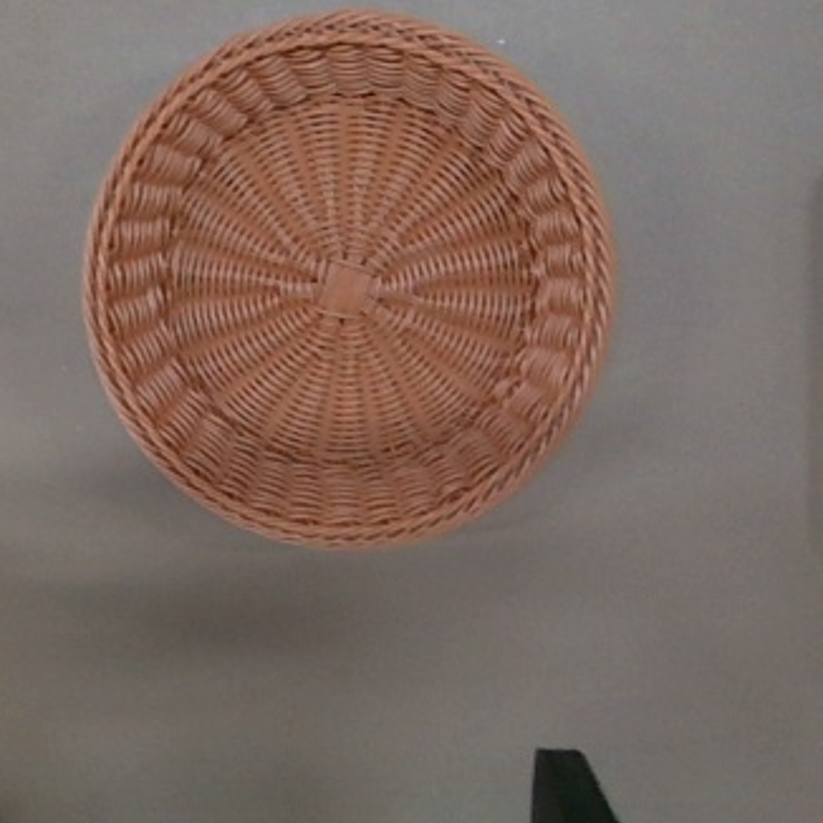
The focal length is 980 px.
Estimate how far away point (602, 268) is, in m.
0.53
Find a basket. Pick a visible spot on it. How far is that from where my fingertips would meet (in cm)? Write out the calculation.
Where the fingertips would meet: pixel (252, 763), depth ≈ 16.3 cm
Basket: pixel (349, 286), depth ≈ 57.9 cm
Ahead = object depth - fingertip depth = 57.9 - 16.3 = 41.6 cm
Right of the fingertips ≈ 2.7 cm
Down from the fingertips ≈ -14.9 cm
Straight-line distance = √(ahead² + right² + down²) = √(41.6² + 2.7² + (-14.9)²) = 44.3 cm
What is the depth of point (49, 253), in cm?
59.7
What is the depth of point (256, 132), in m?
0.56
